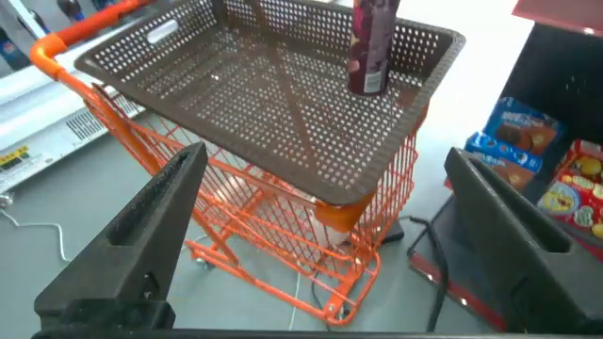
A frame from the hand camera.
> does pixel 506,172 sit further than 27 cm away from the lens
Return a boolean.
true
